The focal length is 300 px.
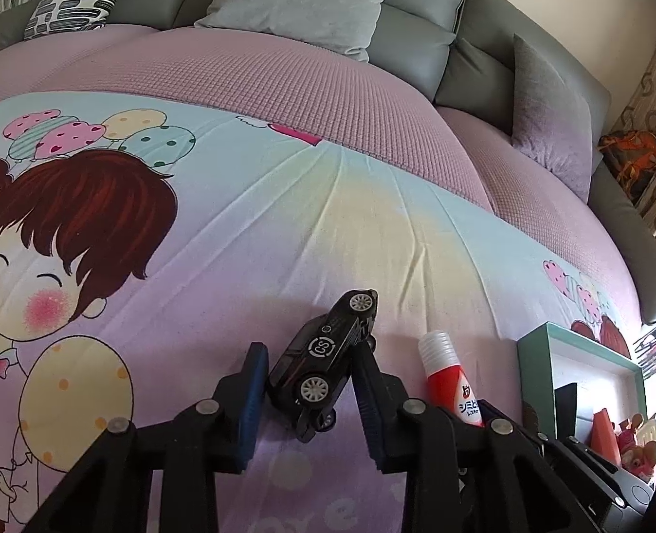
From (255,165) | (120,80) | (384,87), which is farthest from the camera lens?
(384,87)

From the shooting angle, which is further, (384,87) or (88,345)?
(384,87)

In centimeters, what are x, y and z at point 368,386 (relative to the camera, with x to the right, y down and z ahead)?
(1.3, 3.8, 9.0)

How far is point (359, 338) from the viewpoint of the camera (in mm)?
123

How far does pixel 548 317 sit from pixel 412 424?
236mm

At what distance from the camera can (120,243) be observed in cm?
12.8

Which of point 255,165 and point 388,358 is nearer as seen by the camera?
point 388,358

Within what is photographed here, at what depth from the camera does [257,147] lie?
216 millimetres

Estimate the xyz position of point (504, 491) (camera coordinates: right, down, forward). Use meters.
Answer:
(0.041, 0.050, 0.044)

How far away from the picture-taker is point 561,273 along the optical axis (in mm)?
294

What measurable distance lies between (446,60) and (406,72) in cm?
15.8

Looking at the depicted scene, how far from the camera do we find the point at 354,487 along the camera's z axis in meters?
0.106

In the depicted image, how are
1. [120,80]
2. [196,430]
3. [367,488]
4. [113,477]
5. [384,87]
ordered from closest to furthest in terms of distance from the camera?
1. [113,477]
2. [196,430]
3. [367,488]
4. [120,80]
5. [384,87]

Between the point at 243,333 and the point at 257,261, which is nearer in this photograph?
the point at 243,333

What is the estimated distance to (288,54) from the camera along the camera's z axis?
423 mm

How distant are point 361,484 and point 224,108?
333 millimetres

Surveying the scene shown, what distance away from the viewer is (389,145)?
328mm

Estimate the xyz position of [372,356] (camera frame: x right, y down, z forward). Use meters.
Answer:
(0.017, 0.033, 0.107)

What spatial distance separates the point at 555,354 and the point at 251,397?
0.242 metres

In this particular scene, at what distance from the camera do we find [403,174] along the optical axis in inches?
10.84

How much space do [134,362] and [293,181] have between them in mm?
152

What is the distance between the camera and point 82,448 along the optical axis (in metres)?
0.073

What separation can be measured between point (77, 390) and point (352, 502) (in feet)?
0.424
